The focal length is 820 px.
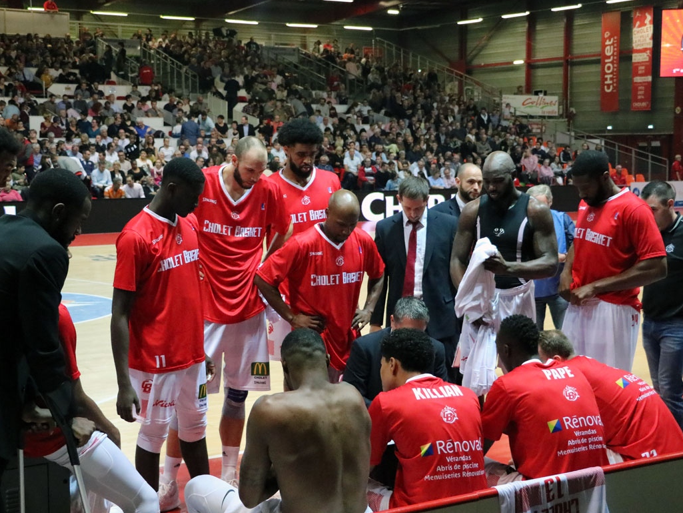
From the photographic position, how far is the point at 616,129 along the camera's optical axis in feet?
102

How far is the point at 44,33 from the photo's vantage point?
2691cm

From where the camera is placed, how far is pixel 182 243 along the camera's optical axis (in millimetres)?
4321

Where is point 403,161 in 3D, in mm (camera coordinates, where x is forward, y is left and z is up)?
(22590, -1705, 2621)

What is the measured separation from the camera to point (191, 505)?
3677mm

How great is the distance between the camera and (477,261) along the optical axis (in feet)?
16.3

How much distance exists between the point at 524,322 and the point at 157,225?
6.32ft

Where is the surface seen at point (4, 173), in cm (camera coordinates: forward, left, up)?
(381, 155, 38)

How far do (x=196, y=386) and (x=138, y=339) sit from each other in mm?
425

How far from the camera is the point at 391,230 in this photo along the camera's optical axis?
18.5ft

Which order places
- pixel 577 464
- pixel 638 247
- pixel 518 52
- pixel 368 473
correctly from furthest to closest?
pixel 518 52
pixel 638 247
pixel 577 464
pixel 368 473

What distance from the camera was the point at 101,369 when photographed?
7.65m

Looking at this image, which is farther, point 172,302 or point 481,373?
point 481,373

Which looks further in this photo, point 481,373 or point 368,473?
point 481,373

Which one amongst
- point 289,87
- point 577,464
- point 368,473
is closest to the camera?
point 368,473

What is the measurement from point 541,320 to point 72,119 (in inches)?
612

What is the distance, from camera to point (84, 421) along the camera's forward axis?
3118 mm

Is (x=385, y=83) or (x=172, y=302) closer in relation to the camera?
(x=172, y=302)

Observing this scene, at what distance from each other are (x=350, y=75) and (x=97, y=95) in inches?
436

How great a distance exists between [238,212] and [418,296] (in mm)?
1339

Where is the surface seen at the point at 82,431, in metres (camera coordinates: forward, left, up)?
(3.08, 0.96, -0.65)

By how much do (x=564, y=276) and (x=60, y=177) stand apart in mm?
3519

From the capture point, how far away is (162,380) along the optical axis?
171 inches
